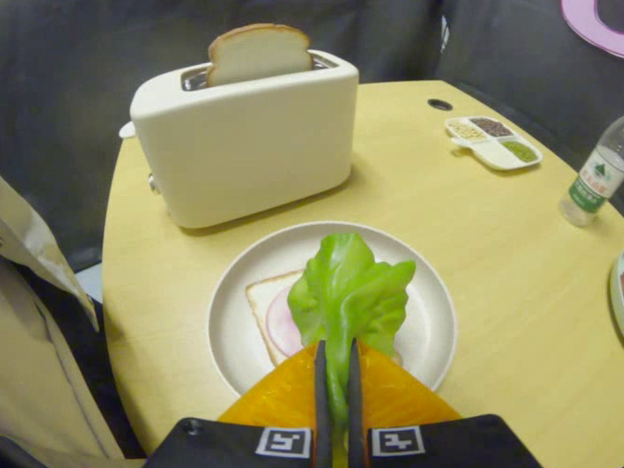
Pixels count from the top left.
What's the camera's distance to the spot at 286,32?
19.6 cm from the camera.

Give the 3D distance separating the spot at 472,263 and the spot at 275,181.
roughly 22.9 cm

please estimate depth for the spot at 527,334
About 22.9 cm from the camera.

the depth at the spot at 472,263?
Depth: 28.9 cm.

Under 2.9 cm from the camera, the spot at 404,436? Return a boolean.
False

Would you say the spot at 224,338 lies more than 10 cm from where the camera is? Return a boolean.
True

